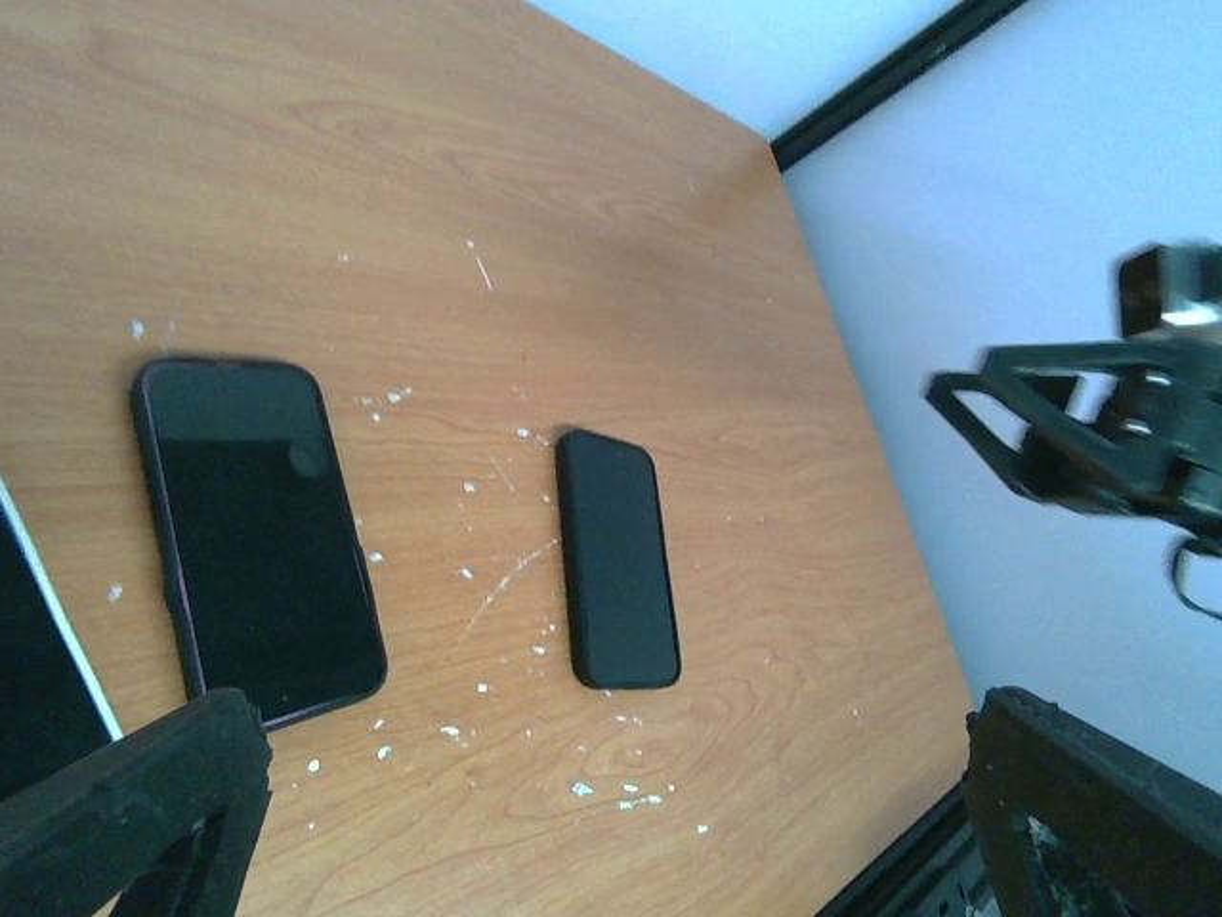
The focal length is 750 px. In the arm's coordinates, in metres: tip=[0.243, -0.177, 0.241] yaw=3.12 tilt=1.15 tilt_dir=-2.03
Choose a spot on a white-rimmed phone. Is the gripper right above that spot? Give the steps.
White-rimmed phone: pixel (58, 717)
Spot straight below the gripper: (121, 836)
Gap right in the picture ≈ -0.031 m
Gap up in the picture ≈ 0.030 m
Picture right, in the arm's axes = (cos(yaw), sin(yaw)) = (cos(3.12), sin(3.12)) = (-1.000, 0.022)
Picture up, in the arm's axes = (-sin(yaw), cos(yaw)) = (-0.022, -1.000)
Move = gap right × picture right + gap up × picture up = -0.031 × (-1.000, 0.022) + 0.030 × (-0.022, -1.000) = (0.030, -0.031) m
Target = tip + move = (0.243, -0.177) + (0.030, -0.031) = (0.273, -0.208) m
Length of the move = √(0.030² + (-0.031)²) = 0.043 m
Lined up (within 0.02 m)? 0.043 ≥ 0.02, so no
